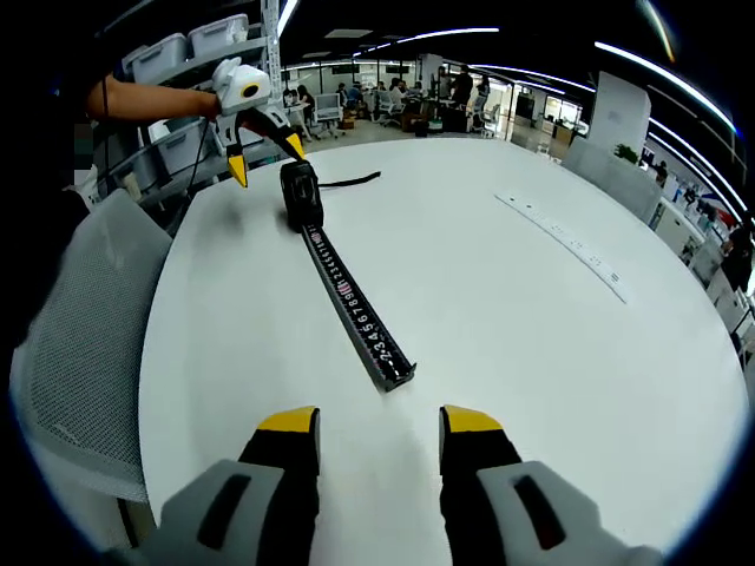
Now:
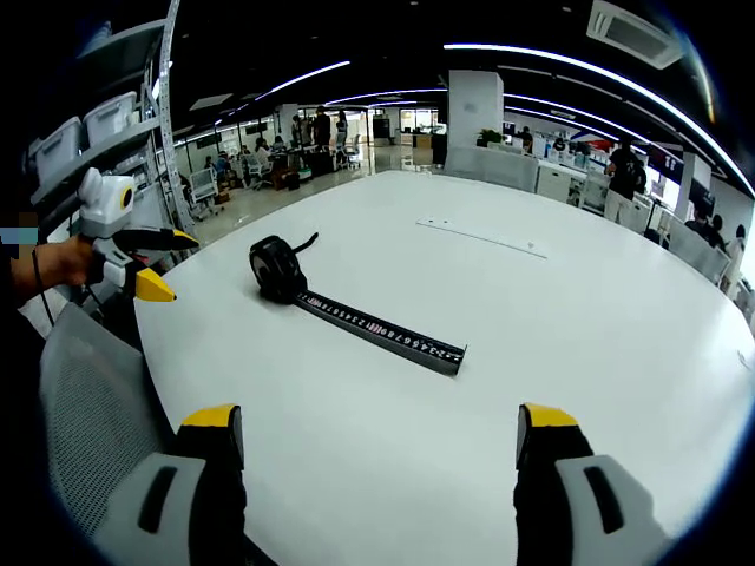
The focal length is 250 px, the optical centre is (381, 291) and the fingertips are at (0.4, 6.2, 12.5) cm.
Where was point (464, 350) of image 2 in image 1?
[411, 369]
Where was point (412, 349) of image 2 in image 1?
[358, 332]
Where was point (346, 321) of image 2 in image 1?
[325, 268]
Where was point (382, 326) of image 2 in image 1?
[352, 289]
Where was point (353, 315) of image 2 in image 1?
[336, 265]
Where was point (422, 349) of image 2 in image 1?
[369, 339]
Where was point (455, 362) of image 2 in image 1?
[394, 380]
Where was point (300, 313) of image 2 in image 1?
[301, 244]
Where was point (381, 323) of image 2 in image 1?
[353, 285]
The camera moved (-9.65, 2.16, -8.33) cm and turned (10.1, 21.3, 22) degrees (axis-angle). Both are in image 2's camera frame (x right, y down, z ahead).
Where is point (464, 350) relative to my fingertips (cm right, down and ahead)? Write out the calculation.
Match in image 1: (411, 369)
Lens distortion: small
Corrected for the turn = (411, 369) rotated by (-10.1, -21.3, -22) degrees = (356, 420)
Parallax in x = 356 − 464 = -108 px
Pixels from centre = 356 − 381 = -25 px
Depth = (focal length × move right − pixels from centre × move ahead) / parallax = (250 × (-9.65) − (-25) × (-8.33)) / (-108) = (-2412.5 − 208.25) / (-108) = -2620.75 / (-108) = 24.3 cm
Right of the camera ≈ 8.5 cm
Down from the camera ≈ 6.1 cm
Offset = (right, down, depth) − fingertips = (8.5, 6.1, 24.3) − (0.4, 6.2, 12.5) = (8.1, -0.1, 11.8) cm
If I closed now, would that point be between the fingertips? no
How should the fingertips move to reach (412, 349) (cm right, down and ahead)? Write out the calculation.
Match in image 1: (358, 332)
Lens distortion: small
Corrected for the turn = (358, 332) rotated by (-10.1, -21.3, -22) degrees = (285, 411)
Parallax in x = 285 − 412 = -127 px
Pixels from centre = 285 − 381 = -96 px
Depth = (focal length × move right − pixels from centre × move ahead) / parallax = (250 × (-9.65) − (-96) × (-8.33)) / (-127) = (-2412.5 − 799.68) / (-127) = -3212.18 / (-127) = 25.3 cm
Right of the camera = (x − centre x) × depth / focal length = (412 − 381) × 25.3 / 250 = 3.1 cm
Down from the camera = (y − centre y) × depth / focal length = (349 − 291) × 25.3 / 250 = 5.9 cm
Offset = (right, down, depth) − fingertips = (3.1, 5.9, 25.3) − (0.4, 6.2, 12.5) = (2.7, -0.3, 12.8) cm
If I closed now, would that point be between the fingertips? no
